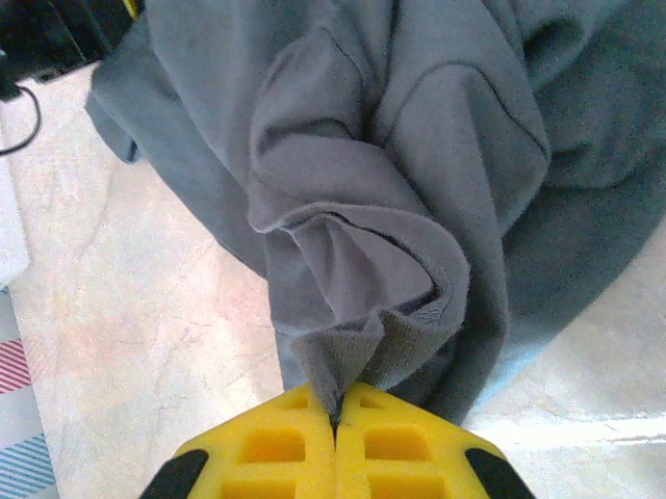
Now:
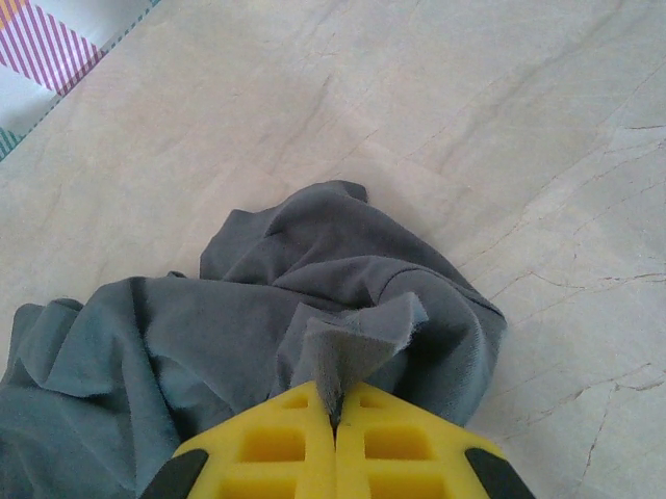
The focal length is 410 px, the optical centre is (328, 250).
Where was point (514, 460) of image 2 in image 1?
[661, 246]
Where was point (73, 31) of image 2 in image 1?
out of view
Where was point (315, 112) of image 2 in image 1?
out of view
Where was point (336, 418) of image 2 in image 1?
on the gripper
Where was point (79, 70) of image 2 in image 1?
out of view
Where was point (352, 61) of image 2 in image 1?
out of view
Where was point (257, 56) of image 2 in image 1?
out of view
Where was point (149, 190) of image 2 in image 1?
out of view
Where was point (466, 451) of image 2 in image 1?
on the gripper
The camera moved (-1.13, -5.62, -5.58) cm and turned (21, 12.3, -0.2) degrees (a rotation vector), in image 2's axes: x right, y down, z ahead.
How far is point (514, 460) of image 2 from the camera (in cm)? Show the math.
In image 1: (661, 246)
Lens distortion: small
Corrected for the turn = (661, 246) rotated by (-21, -12.3, 0.2) degrees = (549, 394)
Shift in y = 394 - 460 = -66 px
Pixels from centre = 394 - 250 = 144 px
Depth = (focal length · move down - pixels from centre · move ahead) / shift = (410 · (-5.62) - 144 · (-5.58)) / (-66) = (-2304.2 - (-803.52)) / (-66) = -1500.68 / (-66) = 22.7 cm
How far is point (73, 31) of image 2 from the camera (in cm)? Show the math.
In image 1: out of view, so can't triangulate
Depth ≈ 47.0 cm
